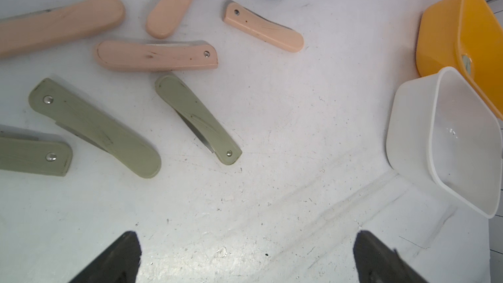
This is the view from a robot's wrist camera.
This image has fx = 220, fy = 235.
Is the peach-pink knives seen at 39,29 less or more of a hazard to an arm working on the left side of the view than to one on the right?
Options: less | more
Answer: more
Would the peach-pink knives seen at 39,29 get closer to the centre if the camera's view shifted left?
Options: no | yes
Answer: yes
